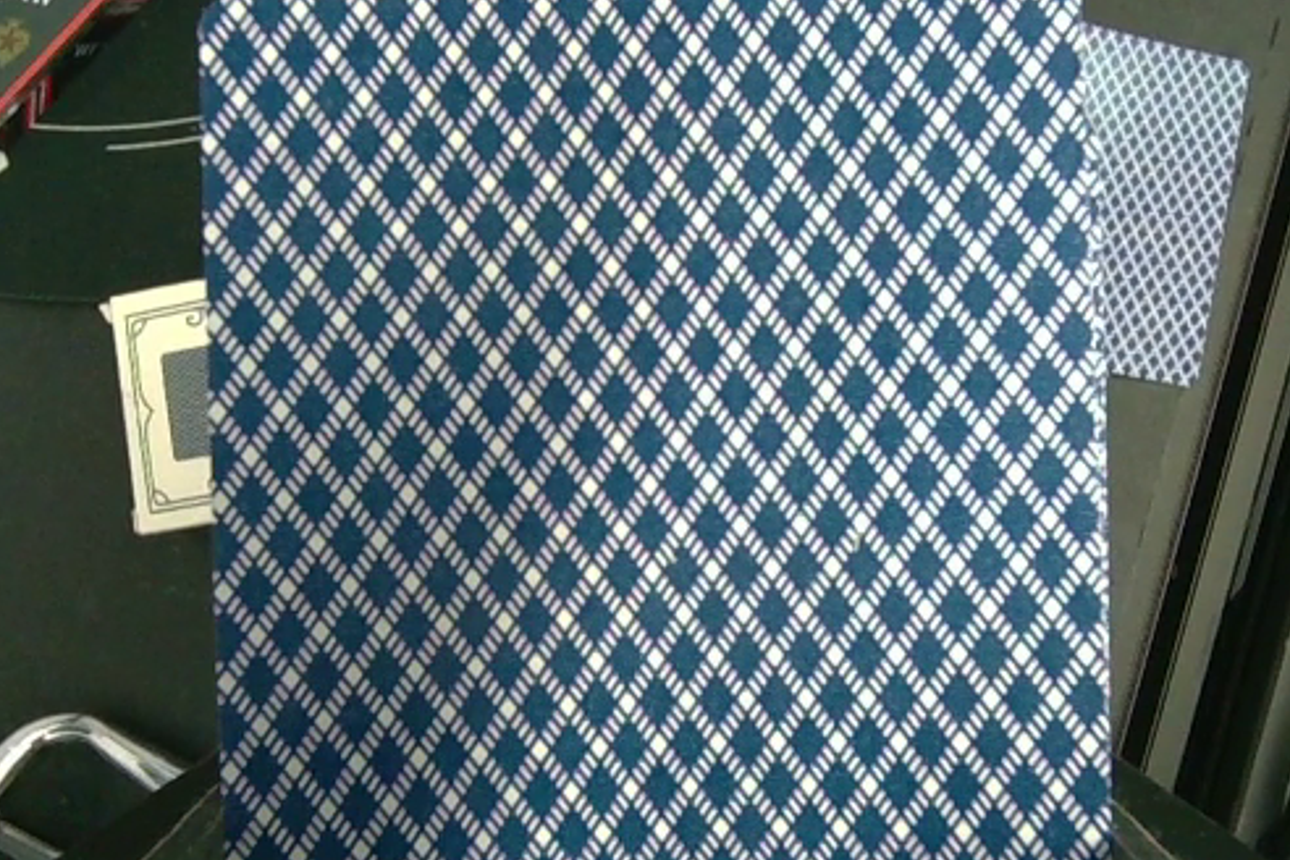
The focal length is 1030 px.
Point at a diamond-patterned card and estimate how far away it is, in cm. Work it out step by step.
Pixel: (659, 321)
Endpoints: (219, 522), (1105, 500)
Apparent size = √((1105 - 219)² + (522 - 500)²) = 886 px
True size ≈ 6.0 cm
Distance = focal length × true size / apparent size = 1030 × 6.0 / 886 = 7.0 cm
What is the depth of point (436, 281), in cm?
7.0
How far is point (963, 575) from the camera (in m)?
0.070
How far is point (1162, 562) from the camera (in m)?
0.273
